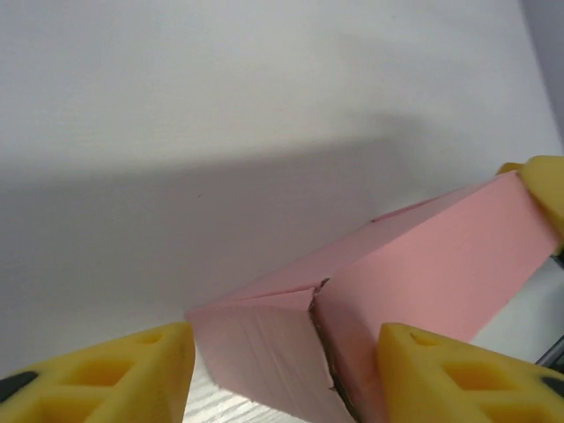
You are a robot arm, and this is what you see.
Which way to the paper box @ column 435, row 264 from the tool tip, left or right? right
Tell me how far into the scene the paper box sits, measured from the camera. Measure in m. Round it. 0.12 meters
